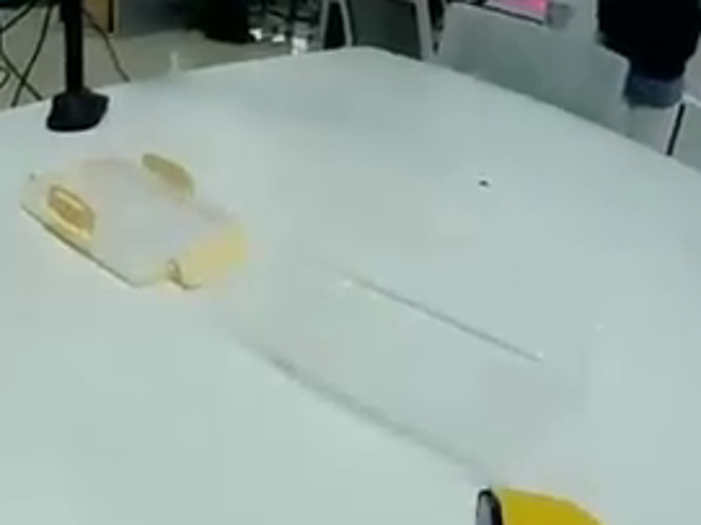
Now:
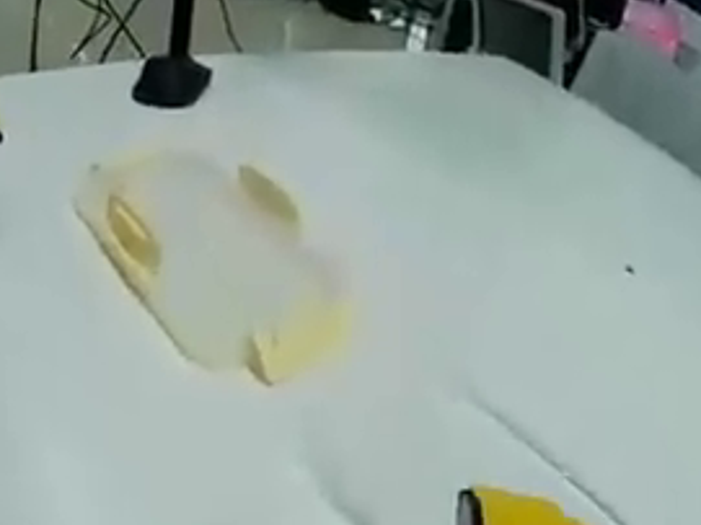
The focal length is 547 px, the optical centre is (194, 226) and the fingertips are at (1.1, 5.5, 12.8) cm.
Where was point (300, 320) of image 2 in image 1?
[208, 247]
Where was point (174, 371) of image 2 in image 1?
[118, 291]
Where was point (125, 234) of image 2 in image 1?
[66, 210]
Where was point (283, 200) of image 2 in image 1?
[181, 173]
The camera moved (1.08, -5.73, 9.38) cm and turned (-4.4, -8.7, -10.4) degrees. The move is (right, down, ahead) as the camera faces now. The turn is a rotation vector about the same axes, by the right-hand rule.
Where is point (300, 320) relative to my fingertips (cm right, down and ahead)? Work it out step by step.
In image 1: (208, 247)
Lens distortion: small
With the camera's turn undone = (208, 247) rotated by (4.4, 8.7, 10.4) degrees = (291, 215)
Disparity in y = 215 − 320 = -105 px
Pixels from centre = 215 − 226 = -11 px
Depth = (focal length × move down − pixels from centre × move ahead) ÷ disparity = (547 × (-5.73) − (-11) × 9.38) ÷ (-105) = (-3134.31 − (-103.18)) ÷ (-105) = -3031.13 ÷ (-105) = 28.9 cm
Right of the camera ≈ 5.7 cm
Down from the camera ≈ 5.1 cm
From the fingertips = (right, down, depth) − fingertips = (5.7, 5.1, 28.9) − (1.1, 5.5, 12.8) = (4.6, -0.4, 16.1) cm
If I closed now, would that point be between the fingertips? no
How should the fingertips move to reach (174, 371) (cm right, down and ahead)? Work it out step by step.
In image 1: (118, 291)
Lens distortion: small
With the camera's turn undone = (118, 291) rotated by (4.4, 8.7, 10.4) degrees = (195, 241)
Disparity in y = 241 − 371 = -130 px
Pixels from centre = 241 − 226 = 15 px
Depth = (focal length × move down − pixels from centre × move ahead) ÷ disparity = (547 × (-5.73) − 15 × 9.38) ÷ (-130) = (-3134.31 − 140.7) ÷ (-130) = -3275.01 ÷ (-130) = 25.2 cm
Right of the camera ≈ -1.0 cm
Down from the camera ≈ 6.9 cm
From the fingertips = (right, down, depth) − fingertips = (-1.0, 6.9, 25.2) − (1.1, 5.5, 12.8) = (-2.1, 1.4, 12.4) cm
If I closed now, would that point be between the fingertips? no
